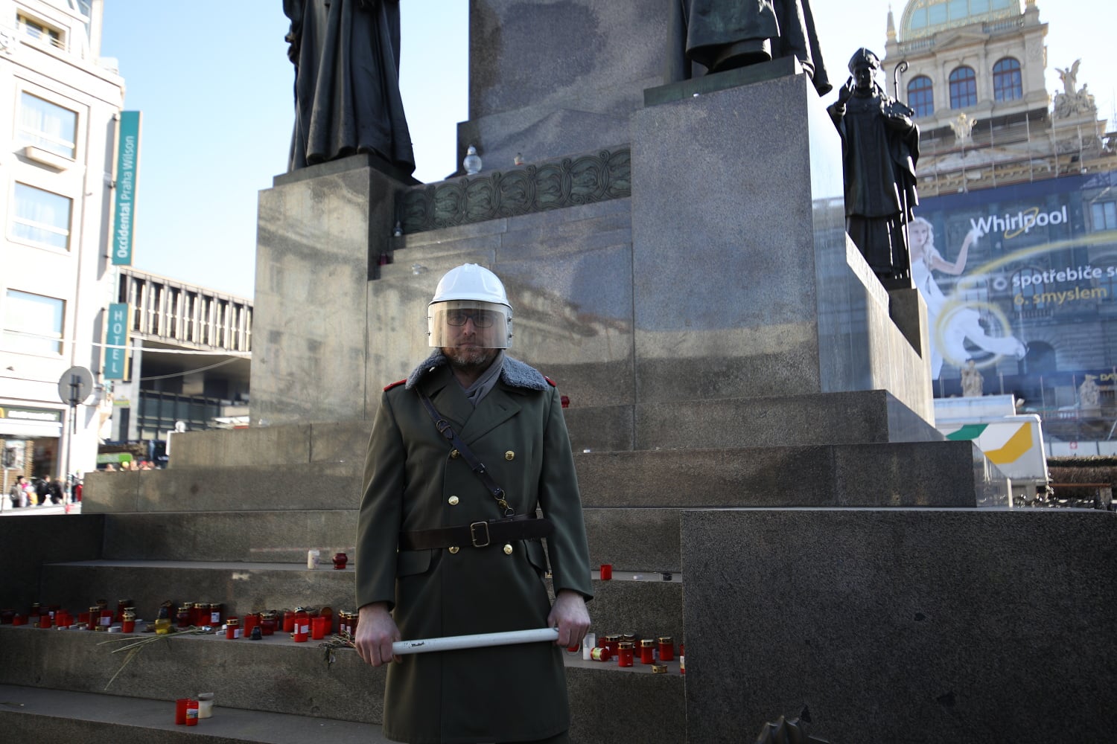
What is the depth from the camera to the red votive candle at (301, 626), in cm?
490.2
